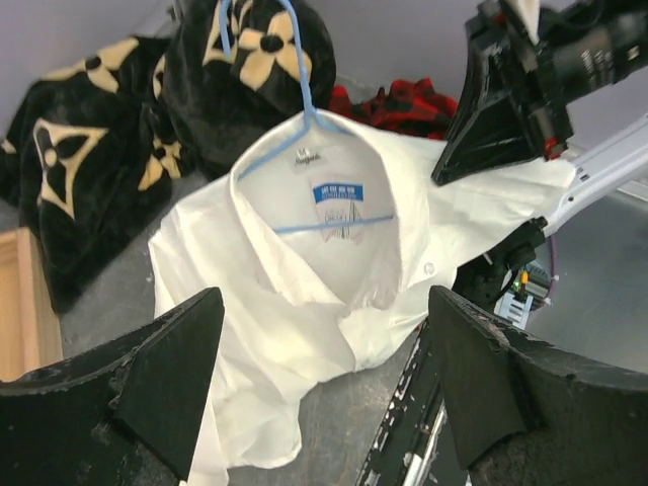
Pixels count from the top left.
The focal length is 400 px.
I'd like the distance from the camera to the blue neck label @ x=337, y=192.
About 35.2 cm.

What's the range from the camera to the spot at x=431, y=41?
About 69.6 cm.

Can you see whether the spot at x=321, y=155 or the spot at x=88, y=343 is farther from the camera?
The spot at x=88, y=343.

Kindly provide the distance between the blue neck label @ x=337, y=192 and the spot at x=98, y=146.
About 40.0 cm.

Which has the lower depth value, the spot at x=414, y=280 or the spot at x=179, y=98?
The spot at x=414, y=280.

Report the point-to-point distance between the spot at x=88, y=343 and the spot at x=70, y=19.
About 54.2 cm.

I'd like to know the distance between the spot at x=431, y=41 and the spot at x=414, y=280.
About 53.9 cm.

